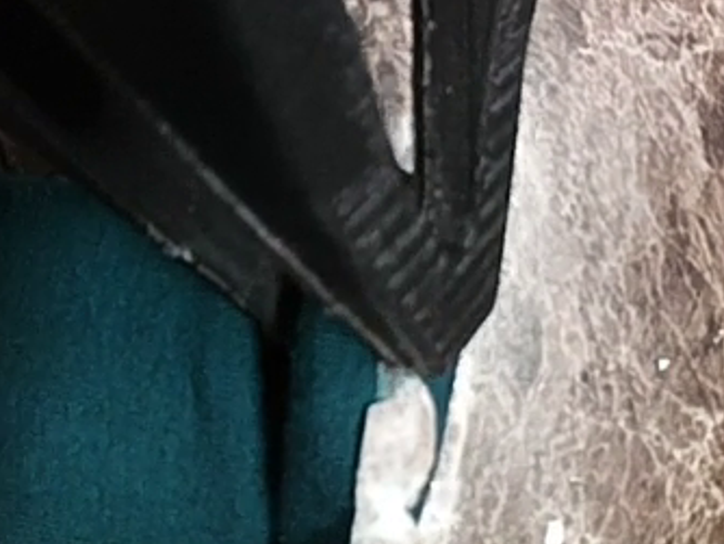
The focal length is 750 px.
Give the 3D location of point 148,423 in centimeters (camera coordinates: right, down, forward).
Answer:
(-2.7, 2.0, 9.3)

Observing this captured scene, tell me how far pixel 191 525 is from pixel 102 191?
4.5 cm

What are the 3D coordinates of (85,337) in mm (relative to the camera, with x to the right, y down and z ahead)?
(-36, 9, 92)

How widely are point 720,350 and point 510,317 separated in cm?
4.2

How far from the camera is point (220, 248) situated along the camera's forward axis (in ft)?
0.280

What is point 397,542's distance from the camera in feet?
0.268

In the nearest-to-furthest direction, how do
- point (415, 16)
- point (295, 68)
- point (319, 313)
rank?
1. point (295, 68)
2. point (415, 16)
3. point (319, 313)

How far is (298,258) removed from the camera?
0.062m

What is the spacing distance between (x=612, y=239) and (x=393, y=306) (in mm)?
61

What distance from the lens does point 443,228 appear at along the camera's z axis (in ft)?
0.246

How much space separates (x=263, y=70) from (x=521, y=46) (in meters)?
0.037

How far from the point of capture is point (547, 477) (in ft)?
0.365

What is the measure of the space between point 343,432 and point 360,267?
28 millimetres

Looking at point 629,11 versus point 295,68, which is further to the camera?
point 629,11

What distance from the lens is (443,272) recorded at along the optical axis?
7.6 centimetres

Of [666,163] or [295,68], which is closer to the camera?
[295,68]

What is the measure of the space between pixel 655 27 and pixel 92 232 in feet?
0.346

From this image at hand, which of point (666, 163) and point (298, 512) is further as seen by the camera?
point (666, 163)

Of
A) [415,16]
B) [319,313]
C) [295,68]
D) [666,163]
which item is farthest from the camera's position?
[666,163]

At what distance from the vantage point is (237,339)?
0.315 feet

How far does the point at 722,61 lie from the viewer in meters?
0.131

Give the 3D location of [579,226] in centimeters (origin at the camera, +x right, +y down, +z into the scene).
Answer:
(3.5, -0.7, 11.8)

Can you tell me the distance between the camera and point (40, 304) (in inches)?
3.61
